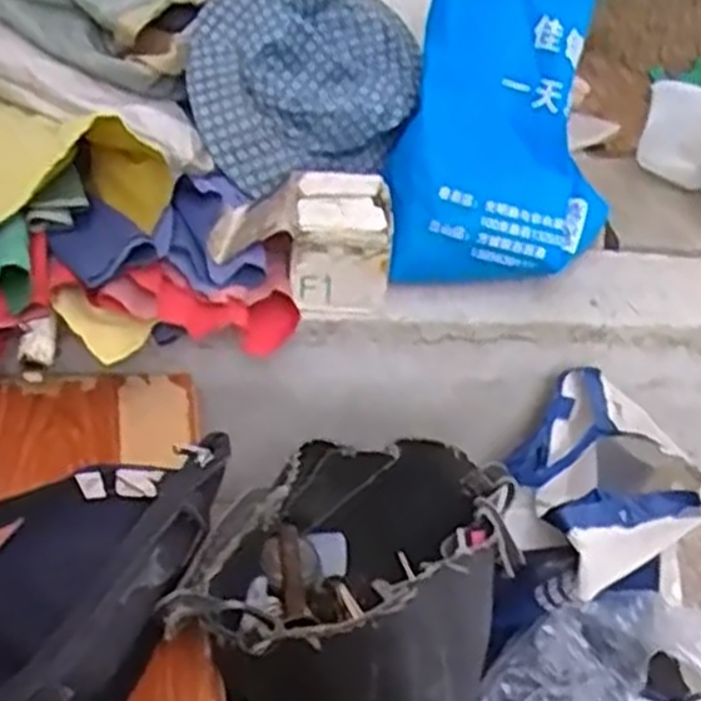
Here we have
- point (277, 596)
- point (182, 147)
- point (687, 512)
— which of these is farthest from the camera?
point (182, 147)

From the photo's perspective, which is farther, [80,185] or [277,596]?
[80,185]

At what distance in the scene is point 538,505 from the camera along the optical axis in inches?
39.57

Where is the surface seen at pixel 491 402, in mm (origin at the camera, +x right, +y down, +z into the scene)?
(158, 58, 1088)

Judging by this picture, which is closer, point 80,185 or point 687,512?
point 687,512

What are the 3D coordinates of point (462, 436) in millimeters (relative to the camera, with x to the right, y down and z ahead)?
(129, 99, 1116)

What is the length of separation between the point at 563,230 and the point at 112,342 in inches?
18.55

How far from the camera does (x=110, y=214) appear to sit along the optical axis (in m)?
1.062

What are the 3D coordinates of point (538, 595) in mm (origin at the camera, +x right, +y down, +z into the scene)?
(175, 227, 892)

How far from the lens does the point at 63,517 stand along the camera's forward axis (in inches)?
30.76

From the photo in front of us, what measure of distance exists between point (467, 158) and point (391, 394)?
10.98 inches

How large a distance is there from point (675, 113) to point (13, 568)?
895 mm

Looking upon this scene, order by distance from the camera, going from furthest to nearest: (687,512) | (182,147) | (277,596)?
(182,147), (277,596), (687,512)

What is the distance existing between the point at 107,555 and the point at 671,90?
849 mm

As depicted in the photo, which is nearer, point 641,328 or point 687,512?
point 687,512

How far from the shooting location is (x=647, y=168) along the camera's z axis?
122.7cm

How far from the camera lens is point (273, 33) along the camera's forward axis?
1.041 m

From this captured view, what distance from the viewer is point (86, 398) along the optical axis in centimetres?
105.7

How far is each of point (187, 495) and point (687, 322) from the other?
585 millimetres

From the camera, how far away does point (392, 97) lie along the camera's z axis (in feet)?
3.485

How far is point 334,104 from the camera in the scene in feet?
3.387

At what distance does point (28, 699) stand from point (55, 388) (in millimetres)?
483

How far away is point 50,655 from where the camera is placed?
0.644 metres
